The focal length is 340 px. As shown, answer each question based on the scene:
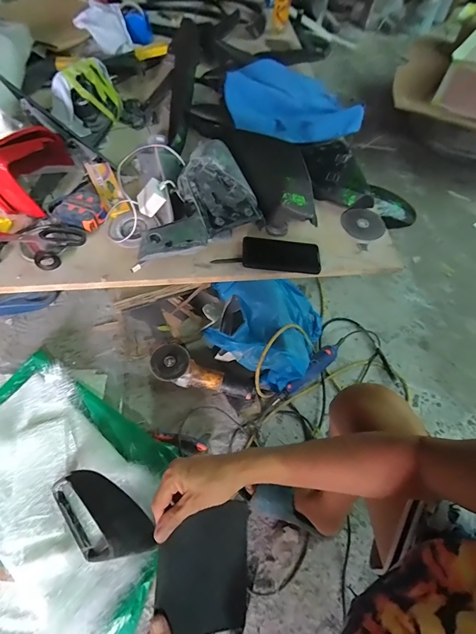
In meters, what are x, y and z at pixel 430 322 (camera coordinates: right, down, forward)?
(0.624, 0.019, 1.094)

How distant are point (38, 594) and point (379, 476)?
713 millimetres

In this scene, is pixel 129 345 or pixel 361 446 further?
pixel 129 345

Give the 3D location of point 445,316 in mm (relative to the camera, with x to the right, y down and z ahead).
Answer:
(684, -2, 1109)

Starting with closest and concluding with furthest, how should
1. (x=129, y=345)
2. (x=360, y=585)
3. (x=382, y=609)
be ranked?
(x=382, y=609)
(x=360, y=585)
(x=129, y=345)

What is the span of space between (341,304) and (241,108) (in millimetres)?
654

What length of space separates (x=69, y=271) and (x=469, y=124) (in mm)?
1617

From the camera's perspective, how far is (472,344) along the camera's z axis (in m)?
1.064

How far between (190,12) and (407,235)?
3.765 feet

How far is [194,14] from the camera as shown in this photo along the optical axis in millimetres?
1228

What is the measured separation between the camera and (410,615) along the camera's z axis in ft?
0.922

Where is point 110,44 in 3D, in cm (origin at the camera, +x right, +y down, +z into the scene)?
(-39.1, -83.5, 103.2)

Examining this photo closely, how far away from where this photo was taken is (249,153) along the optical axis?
0.759m

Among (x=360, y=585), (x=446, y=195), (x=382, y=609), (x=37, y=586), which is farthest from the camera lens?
(x=446, y=195)

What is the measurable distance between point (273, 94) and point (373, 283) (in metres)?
0.663

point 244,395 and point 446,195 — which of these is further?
point 446,195

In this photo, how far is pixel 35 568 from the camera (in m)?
0.675

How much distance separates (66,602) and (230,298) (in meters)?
0.781

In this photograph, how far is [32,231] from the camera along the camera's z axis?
0.690 meters

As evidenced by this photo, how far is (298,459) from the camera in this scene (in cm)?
40.6

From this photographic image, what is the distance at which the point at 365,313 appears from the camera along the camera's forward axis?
3.605 ft

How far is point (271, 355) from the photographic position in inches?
33.21

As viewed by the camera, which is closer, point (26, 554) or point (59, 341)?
point (26, 554)
